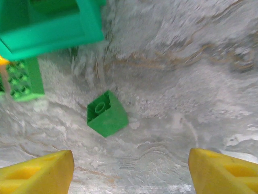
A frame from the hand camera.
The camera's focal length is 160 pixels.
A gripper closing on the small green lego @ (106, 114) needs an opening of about 4.0 cm.
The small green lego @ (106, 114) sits 14.9 cm from the camera.
